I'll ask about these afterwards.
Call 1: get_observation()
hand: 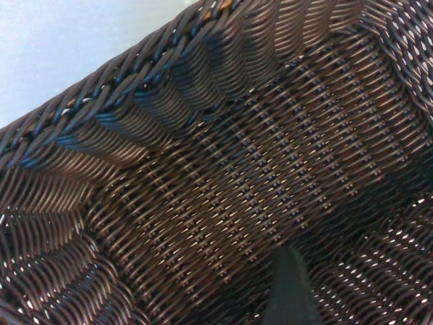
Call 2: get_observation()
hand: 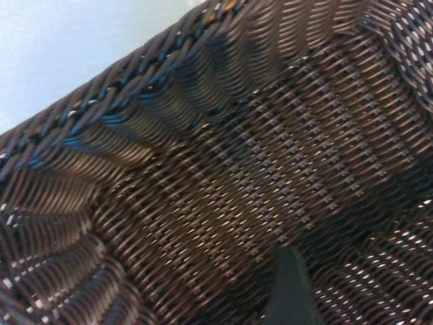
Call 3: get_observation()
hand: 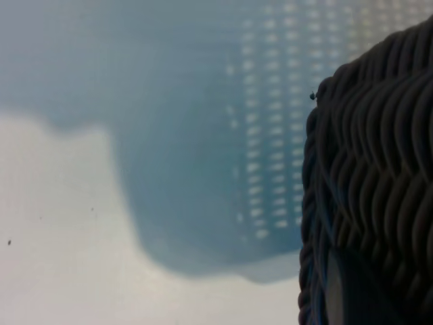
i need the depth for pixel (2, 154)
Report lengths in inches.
8.0 inches
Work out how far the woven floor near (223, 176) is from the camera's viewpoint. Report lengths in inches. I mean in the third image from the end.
12.0 inches
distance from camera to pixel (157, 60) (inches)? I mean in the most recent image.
8.8 inches
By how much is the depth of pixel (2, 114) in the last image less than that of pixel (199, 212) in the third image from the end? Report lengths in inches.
4.2 inches
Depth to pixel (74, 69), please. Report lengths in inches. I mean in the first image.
12.0 inches
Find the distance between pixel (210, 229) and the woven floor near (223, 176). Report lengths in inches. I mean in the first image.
1.9 inches
